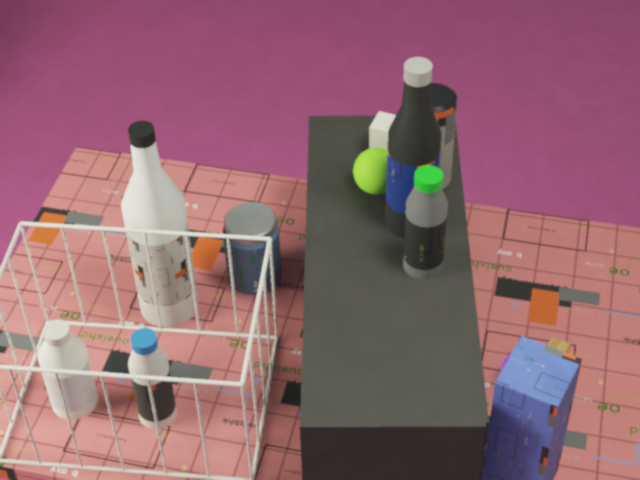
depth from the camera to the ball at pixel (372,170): 1.41m
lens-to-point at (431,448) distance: 1.23m
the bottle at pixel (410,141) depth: 1.29m
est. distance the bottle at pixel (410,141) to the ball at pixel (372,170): 0.13m
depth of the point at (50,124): 3.15m
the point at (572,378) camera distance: 1.20m
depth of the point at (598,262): 1.60m
